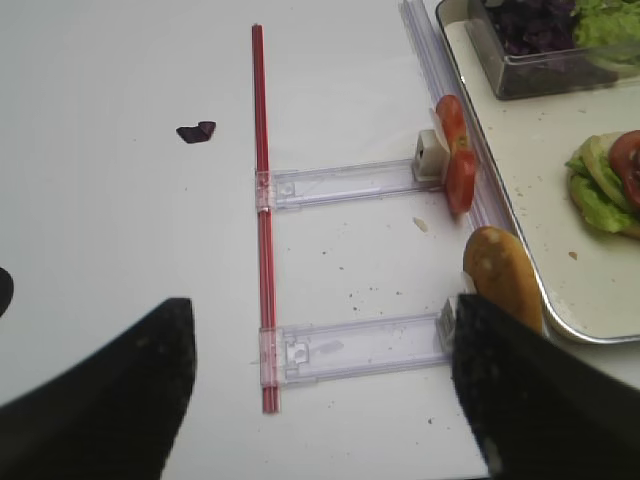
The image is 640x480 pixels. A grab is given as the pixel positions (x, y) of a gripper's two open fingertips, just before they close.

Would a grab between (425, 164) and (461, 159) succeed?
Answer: No

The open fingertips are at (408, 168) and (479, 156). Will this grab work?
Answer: Yes

